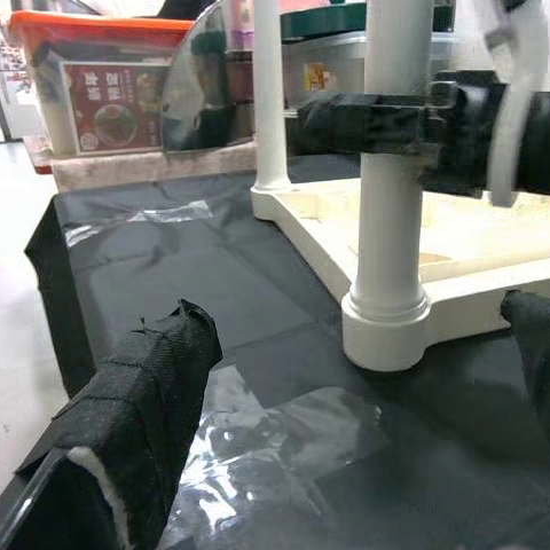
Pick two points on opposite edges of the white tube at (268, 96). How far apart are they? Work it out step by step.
Physical size ≈ 3.3 cm
Endpoints: (254, 96), (283, 96)
Size in the image = 283 - 254 = 29 px
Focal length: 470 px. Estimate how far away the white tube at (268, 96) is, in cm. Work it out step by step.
Depth = focal length × physical size / size in the image = 470 × 3.3 / 29 = 53.5 cm
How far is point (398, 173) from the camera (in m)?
0.241
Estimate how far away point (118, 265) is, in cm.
46.1
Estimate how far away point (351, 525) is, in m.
0.195
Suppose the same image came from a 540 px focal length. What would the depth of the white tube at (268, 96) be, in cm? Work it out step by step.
Depth = focal length × physical size / size in the image = 540 × 3.3 / 29 = 61.4 cm
